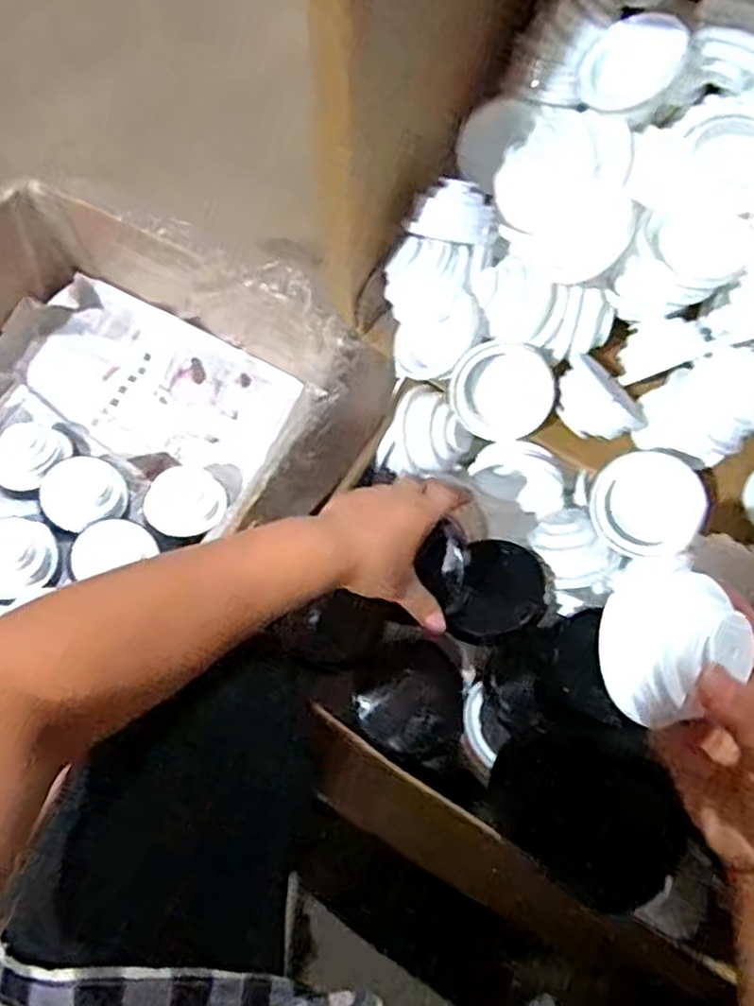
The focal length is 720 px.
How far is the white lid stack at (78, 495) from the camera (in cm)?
77.5
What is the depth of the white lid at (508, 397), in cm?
61.6
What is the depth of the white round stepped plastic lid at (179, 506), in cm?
78.5
